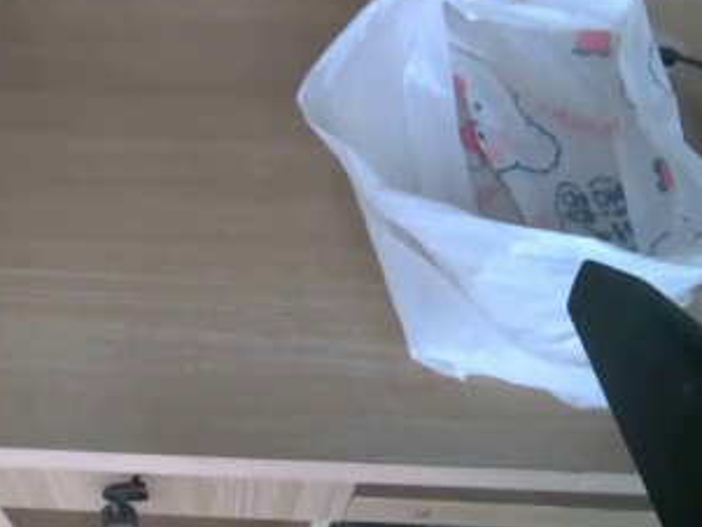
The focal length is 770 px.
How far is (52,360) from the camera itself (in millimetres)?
447

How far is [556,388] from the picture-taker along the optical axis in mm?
450

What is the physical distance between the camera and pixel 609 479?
0.467m

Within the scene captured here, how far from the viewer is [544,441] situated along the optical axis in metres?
0.469

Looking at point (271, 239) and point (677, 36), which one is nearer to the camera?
point (271, 239)

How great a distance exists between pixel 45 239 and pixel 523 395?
32.1cm

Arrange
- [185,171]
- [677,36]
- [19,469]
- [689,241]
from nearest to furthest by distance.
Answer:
[19,469]
[689,241]
[185,171]
[677,36]

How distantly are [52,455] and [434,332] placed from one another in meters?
0.229

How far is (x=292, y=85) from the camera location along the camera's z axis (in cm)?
63.4

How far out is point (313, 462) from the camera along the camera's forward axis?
435 mm

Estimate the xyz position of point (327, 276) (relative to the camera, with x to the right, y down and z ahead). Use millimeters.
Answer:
(-17, 9, 521)

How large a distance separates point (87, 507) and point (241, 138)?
0.955 feet

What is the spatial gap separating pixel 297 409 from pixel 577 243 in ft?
0.571

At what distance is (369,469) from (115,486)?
15.3cm

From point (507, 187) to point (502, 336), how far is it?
0.170 metres

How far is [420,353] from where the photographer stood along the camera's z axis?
45.2 cm

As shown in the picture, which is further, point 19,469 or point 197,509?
point 197,509

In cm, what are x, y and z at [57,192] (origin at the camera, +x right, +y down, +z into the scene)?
(-20.8, -5.1, 52.9)

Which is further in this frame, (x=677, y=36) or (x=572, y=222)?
(x=677, y=36)

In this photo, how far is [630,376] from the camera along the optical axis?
0.386 ft

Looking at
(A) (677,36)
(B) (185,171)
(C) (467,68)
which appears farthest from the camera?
(A) (677,36)

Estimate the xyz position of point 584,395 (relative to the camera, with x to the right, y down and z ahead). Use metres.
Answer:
(0.125, 0.074, 0.457)

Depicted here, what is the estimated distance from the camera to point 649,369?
0.371ft
